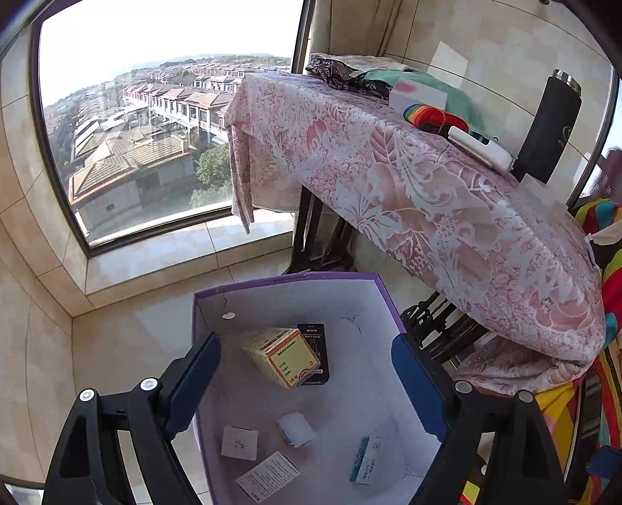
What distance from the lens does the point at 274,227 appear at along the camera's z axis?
101.3 cm

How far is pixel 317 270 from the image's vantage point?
2.948 ft

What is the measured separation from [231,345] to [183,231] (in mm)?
766

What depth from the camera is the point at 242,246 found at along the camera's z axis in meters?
0.934

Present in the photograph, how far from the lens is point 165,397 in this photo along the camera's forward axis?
59 mm

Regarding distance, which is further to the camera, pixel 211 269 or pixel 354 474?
pixel 211 269

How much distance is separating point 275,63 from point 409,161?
2.581ft

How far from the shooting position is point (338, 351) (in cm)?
34.1

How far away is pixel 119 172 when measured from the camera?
2.214ft

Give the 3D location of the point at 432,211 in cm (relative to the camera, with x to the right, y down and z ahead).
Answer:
(11.5, -4.0, 21.0)

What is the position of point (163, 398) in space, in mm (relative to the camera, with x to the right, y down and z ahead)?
(-47, 46, 59)

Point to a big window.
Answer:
(150, 124)

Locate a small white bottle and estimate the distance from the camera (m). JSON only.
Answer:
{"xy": [295, 429], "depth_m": 0.228}

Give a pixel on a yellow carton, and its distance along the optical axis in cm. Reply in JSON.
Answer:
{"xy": [281, 357], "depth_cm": 23.0}

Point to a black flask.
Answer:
(549, 128)

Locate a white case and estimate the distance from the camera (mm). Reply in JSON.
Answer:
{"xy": [479, 150], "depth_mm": 205}

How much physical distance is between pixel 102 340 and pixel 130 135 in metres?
0.747

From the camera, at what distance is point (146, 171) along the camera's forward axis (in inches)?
29.27

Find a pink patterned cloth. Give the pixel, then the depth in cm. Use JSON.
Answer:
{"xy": [409, 184], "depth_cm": 22.5}

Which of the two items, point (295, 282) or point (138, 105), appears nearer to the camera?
point (295, 282)

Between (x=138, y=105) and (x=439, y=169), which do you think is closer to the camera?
(x=439, y=169)

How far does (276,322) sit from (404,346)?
0.264 metres

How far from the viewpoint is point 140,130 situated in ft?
2.064
